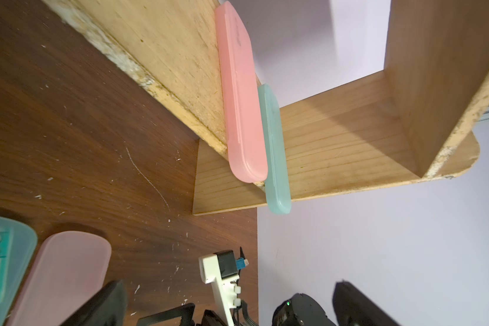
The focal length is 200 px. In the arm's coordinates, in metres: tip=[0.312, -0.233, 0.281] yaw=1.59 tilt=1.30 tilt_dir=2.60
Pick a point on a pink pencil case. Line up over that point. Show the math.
Pink pencil case: at (243, 97)
Spot straight below the gripper: (13, 286)
Gap right in the picture ≈ 0.056 m
Gap up in the picture ≈ 0.181 m
Picture right, in the arm's axes = (cos(yaw), sin(yaw)) = (cos(1.59), sin(1.59)) = (-0.019, 1.000)
Picture up, in the arm's axes = (-sin(yaw), cos(yaw)) = (-1.000, -0.019)
Move = gap right × picture right + gap up × picture up = 0.056 × (-0.019, 1.000) + 0.181 × (-1.000, -0.019) = (-0.182, 0.053) m
Target = tip + move = (0.312, -0.233) + (-0.182, 0.053) = (0.130, -0.180) m
Distance to move = √((-0.182)² + 0.053²) = 0.190 m
Already lined up (within 0.02 m)? 0.190 ≥ 0.02, so no
